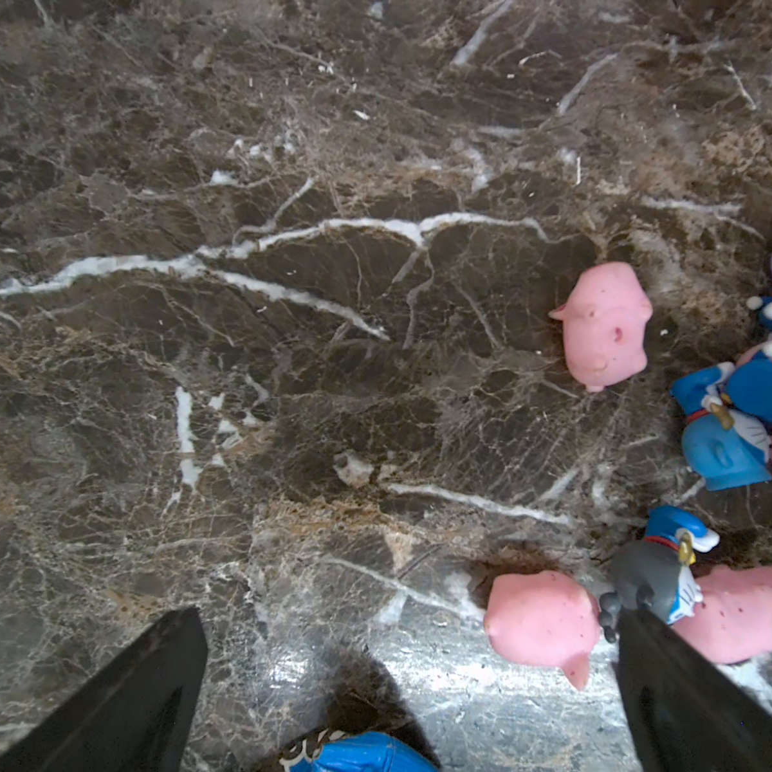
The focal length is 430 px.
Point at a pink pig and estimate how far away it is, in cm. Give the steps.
Location: (603, 314)
Opposite edges: (580, 276), (628, 377)
Size in pixels = √((628 − 580)² + (377 − 276)²) = 112 px
True size ≈ 4.2 cm
Depth = focal length × true size ÷ size in pixels = 430 × 4.2 ÷ 112 = 16.1 cm
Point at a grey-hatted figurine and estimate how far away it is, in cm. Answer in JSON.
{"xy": [650, 564], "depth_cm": 16.1}
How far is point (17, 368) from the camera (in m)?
0.18
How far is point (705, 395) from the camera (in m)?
0.18
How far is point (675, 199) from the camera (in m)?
0.20
